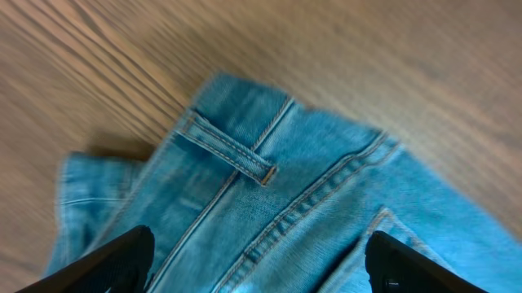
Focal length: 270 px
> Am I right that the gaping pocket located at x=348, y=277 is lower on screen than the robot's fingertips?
yes
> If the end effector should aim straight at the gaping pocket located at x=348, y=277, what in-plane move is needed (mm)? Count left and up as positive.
(-60, -88)
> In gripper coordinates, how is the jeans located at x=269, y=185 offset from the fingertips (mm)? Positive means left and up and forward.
(-6, -29, 78)
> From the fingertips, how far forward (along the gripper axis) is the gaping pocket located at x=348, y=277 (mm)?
52
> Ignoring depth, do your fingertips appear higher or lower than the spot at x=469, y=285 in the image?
higher
